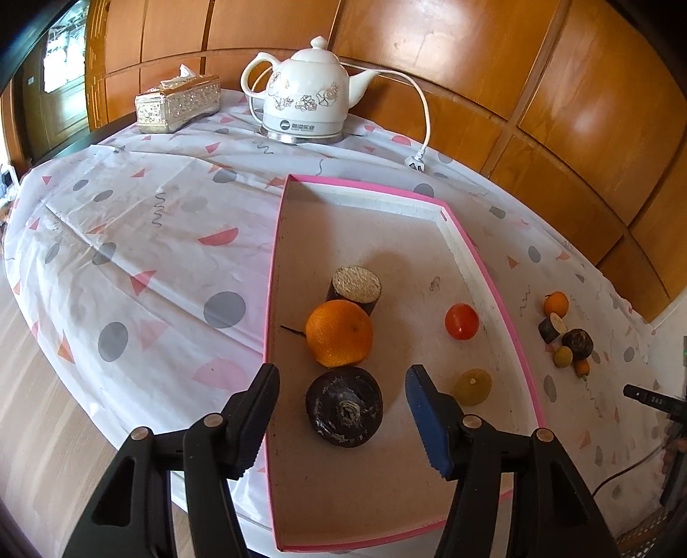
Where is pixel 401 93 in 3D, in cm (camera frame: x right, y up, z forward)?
(11.4, 39.1, 37.9)

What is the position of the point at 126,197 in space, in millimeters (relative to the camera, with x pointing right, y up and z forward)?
(-263, 125, 224)

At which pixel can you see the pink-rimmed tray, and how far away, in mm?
(275, 258), 182 mm

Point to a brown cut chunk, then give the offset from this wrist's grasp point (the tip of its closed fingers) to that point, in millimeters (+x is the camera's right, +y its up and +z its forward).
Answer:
(355,289), offset (10, 41, 41)

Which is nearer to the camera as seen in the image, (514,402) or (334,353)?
(334,353)

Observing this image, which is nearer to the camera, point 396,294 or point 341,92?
point 396,294

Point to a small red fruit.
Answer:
(462, 321)

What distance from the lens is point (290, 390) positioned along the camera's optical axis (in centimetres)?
14.8

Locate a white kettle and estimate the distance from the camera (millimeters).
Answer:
(306, 99), 312 millimeters

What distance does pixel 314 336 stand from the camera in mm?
143

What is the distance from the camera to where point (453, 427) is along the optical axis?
7.1 cm

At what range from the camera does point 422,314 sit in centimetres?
20.6

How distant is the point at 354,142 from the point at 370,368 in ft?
1.363

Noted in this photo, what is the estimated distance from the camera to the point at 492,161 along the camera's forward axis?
40.4 centimetres

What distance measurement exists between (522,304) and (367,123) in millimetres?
423

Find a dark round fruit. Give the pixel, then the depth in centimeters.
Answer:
(345,409), 12.8 centimeters

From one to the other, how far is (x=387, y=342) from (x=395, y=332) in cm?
1.2

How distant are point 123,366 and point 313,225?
0.201m

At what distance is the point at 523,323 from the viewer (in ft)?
0.803

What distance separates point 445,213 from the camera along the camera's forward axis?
0.280 metres

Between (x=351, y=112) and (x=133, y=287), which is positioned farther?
(x=351, y=112)

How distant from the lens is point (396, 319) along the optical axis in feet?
0.648
